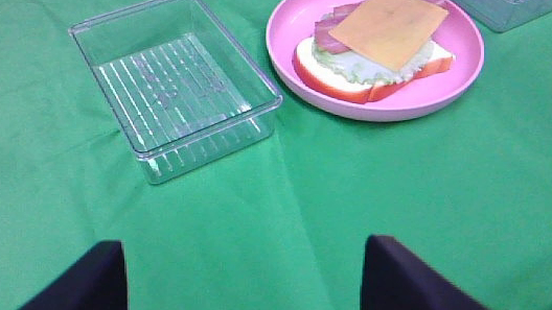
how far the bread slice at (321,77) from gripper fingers I estimate 38.7 cm.
